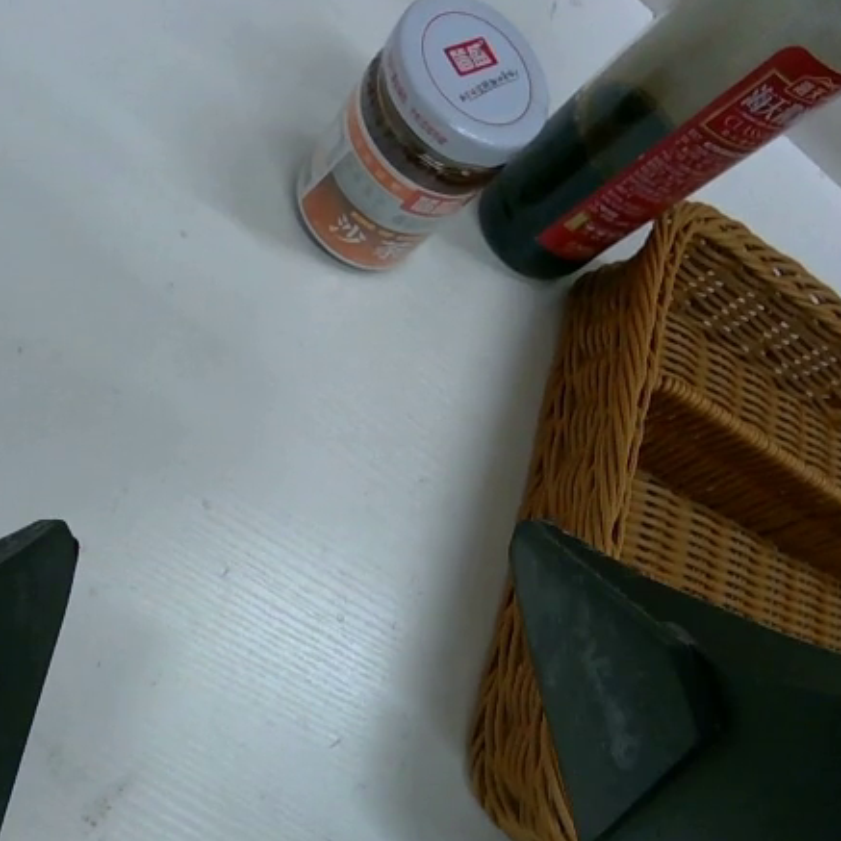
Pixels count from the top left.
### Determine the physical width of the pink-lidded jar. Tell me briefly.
Roughly 0.058 m.

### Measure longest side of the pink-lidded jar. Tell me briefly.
I'd put the pink-lidded jar at 0.108 m.

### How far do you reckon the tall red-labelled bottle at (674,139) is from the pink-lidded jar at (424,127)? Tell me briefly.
It's about 0.101 m.

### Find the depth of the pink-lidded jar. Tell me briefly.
The depth is 0.249 m.

